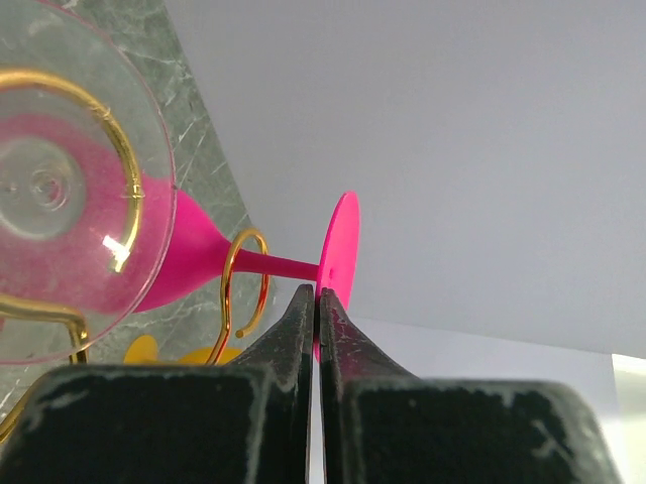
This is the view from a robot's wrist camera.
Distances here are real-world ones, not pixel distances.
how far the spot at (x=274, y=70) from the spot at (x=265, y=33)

Around 5.3 centimetres.

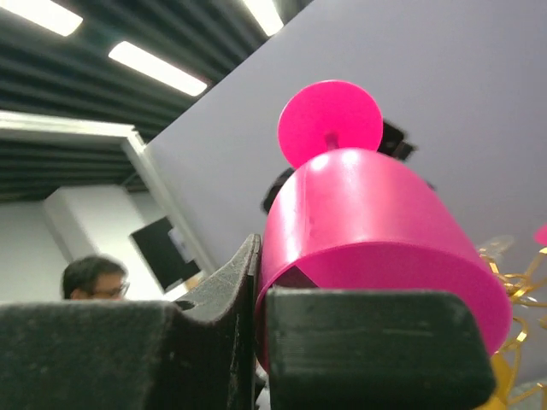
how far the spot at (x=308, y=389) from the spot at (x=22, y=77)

Around 302.9 centimetres.

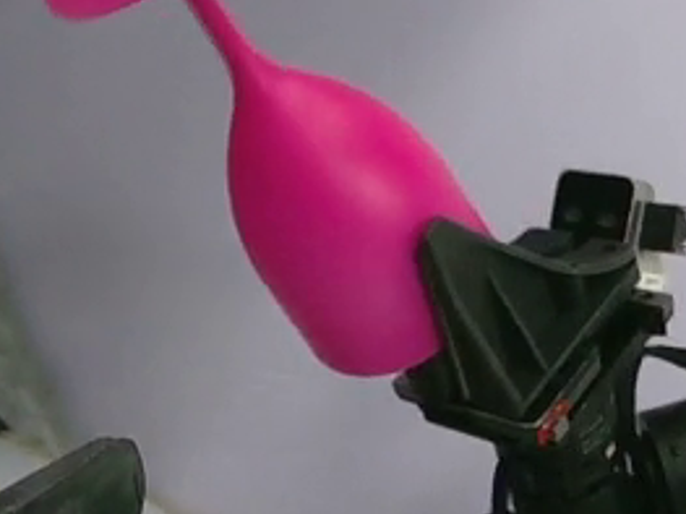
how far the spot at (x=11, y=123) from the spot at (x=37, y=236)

Around 11.8 centimetres.

